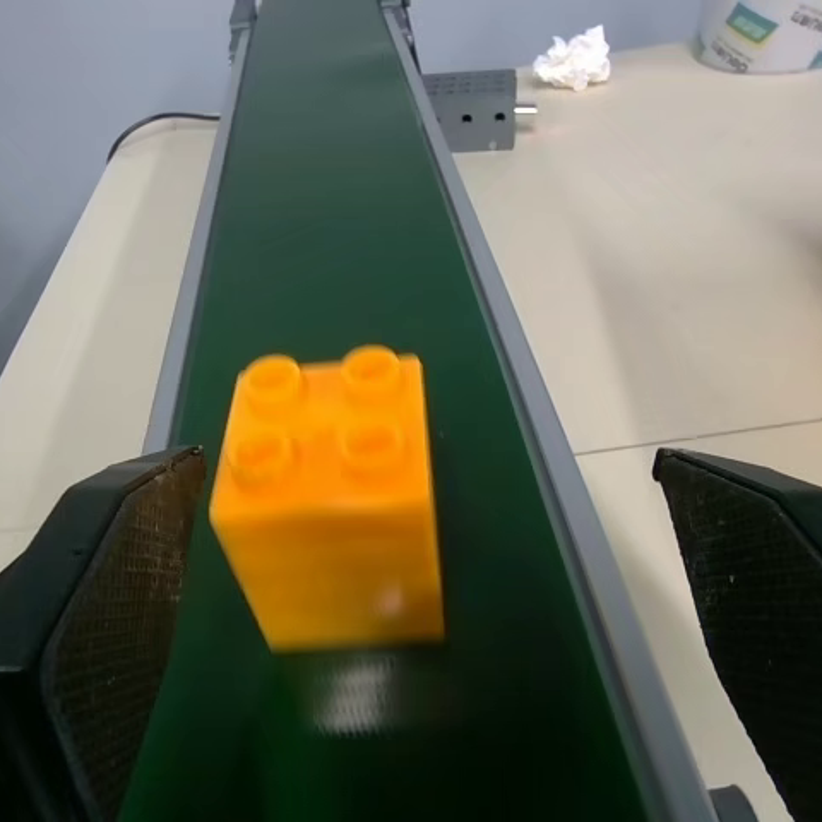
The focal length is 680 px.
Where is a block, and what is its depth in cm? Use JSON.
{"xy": [331, 495], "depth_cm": 8.9}
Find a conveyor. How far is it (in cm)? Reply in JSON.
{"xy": [315, 204], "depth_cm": 21.7}
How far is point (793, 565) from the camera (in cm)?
7.0
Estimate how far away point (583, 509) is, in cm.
11.8
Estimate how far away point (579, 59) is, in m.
0.456
